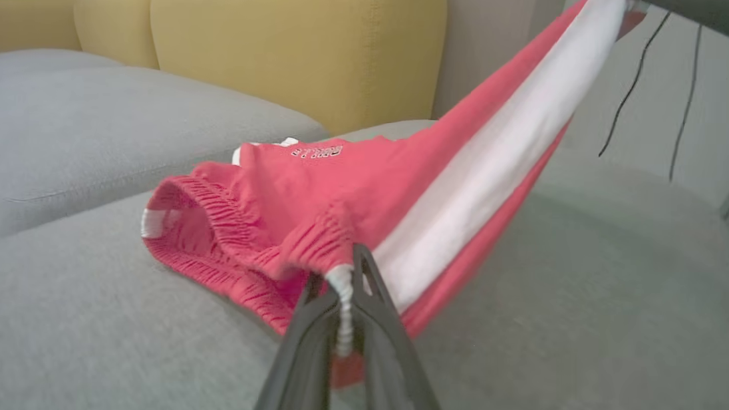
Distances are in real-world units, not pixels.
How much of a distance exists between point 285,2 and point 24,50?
197.8 centimetres

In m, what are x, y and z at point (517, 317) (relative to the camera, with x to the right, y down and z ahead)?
(0.089, 0.066, 0.189)

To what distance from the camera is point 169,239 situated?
7.31 inches

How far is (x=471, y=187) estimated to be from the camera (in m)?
0.165

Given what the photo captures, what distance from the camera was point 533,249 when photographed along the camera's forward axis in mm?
251

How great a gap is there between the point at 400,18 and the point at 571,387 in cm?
70.5

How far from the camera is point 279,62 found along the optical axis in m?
0.825

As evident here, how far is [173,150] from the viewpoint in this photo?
483mm

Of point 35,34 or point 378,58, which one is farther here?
point 35,34

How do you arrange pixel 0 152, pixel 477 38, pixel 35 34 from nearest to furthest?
pixel 0 152
pixel 477 38
pixel 35 34

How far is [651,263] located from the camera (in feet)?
0.876

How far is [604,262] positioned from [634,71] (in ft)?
2.787

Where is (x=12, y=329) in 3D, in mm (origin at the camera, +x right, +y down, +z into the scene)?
(-182, 64, 144)

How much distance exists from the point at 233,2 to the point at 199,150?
59.8 cm

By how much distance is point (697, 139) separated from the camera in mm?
800

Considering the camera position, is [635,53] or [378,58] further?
[635,53]

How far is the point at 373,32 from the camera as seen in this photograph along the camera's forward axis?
667 millimetres
